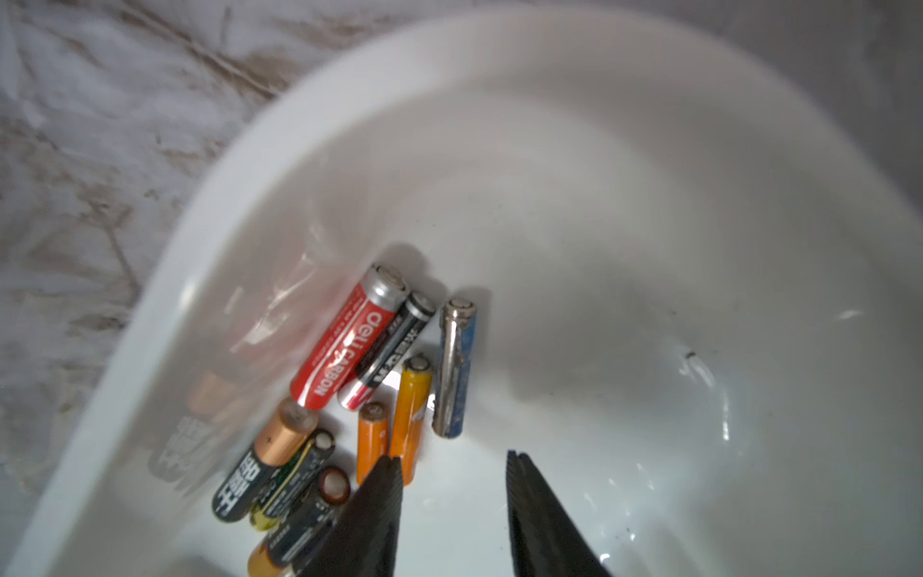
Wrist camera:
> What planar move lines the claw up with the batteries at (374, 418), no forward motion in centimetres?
The sideways and vertical offset from the gripper's axis to the batteries at (374, 418) is 2.8 centimeters left and 0.2 centimeters up.
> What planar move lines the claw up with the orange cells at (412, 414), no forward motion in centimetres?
The sideways and vertical offset from the gripper's axis to the orange cells at (412, 414) is 1.5 centimeters left and 0.3 centimeters up.
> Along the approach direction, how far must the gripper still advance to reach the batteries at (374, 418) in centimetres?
The remaining forward travel before the fingers are even with the batteries at (374, 418) is 1.6 centimeters.
